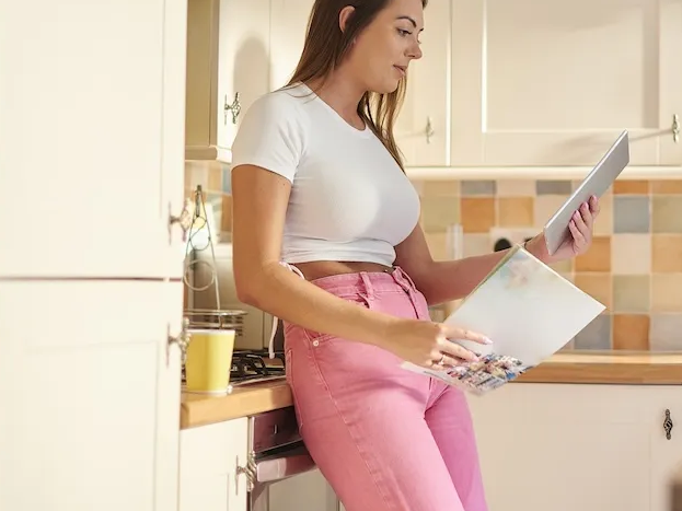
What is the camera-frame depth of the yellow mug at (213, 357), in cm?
242.4
